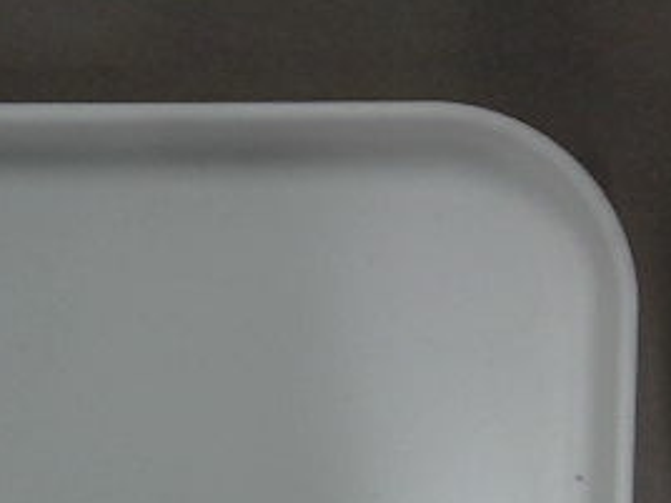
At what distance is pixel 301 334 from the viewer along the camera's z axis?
0.681ft

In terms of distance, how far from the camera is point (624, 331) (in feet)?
0.647

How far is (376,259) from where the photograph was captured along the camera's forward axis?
0.205 m

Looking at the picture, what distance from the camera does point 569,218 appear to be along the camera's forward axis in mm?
202

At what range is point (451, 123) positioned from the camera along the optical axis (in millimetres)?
201

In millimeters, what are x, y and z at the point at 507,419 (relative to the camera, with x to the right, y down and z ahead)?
(31, 30, 207)

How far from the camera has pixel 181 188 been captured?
20.6cm

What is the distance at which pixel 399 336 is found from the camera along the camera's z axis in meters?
0.207

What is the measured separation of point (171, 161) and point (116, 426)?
0.161ft

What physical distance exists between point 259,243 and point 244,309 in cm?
1.2

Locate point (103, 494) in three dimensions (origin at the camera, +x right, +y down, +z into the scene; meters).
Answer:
(-0.042, 0.044, 0.213)

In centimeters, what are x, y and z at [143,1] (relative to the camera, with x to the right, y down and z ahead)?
(-3.3, -4.3, 20.4)

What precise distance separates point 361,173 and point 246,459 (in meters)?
0.056

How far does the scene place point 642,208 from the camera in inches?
7.93

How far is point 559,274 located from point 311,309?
45mm

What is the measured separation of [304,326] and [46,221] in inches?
1.93

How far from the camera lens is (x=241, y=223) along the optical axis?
0.206m

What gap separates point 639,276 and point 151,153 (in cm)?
8.9
